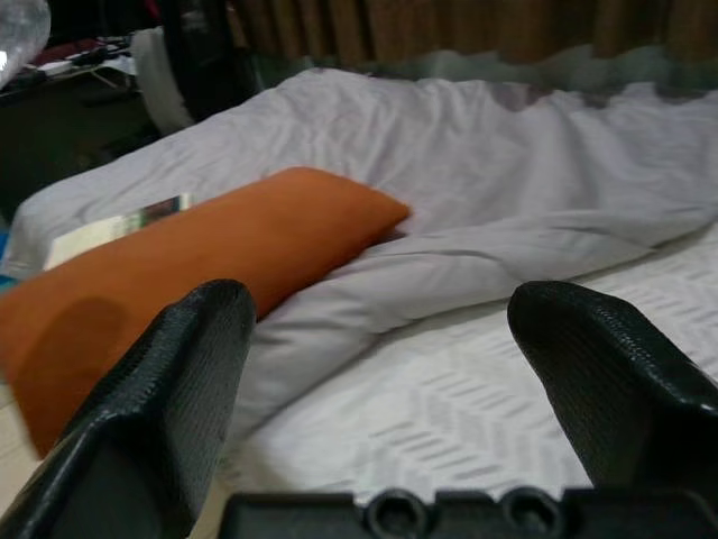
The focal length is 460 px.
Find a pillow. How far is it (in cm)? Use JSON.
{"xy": [277, 233], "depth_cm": 52.6}
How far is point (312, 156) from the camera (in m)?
0.922
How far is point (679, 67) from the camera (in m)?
0.796
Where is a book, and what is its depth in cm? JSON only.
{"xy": [103, 230], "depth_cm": 86.1}
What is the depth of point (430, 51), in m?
1.122
